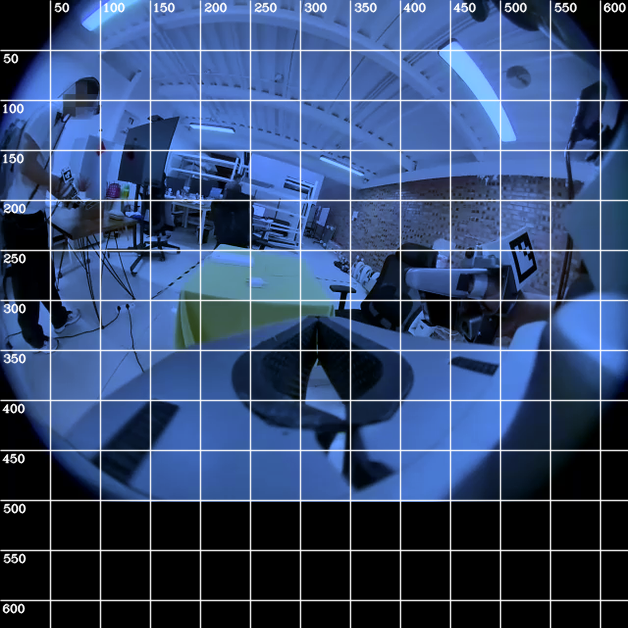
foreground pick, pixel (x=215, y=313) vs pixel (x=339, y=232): pixel (x=215, y=313)
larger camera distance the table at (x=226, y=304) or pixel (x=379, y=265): pixel (x=379, y=265)
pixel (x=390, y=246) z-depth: 293 centimeters
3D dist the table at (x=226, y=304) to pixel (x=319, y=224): 611 centimeters
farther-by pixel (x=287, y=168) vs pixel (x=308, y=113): 357 centimeters
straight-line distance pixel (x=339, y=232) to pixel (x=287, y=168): 334 centimeters
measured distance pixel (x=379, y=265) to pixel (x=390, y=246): 48 centimeters
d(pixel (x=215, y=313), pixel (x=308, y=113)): 289 centimeters
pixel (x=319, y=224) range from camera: 645 centimeters
